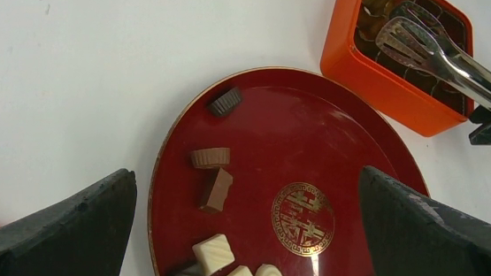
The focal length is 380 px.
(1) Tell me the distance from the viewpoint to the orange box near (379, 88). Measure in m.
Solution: About 0.434m
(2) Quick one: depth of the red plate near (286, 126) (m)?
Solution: About 0.395m
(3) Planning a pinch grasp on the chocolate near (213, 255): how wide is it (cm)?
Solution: About 2.6cm
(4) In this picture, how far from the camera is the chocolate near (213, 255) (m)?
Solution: About 0.301m
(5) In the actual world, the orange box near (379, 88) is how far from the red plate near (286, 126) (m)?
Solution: About 0.124m
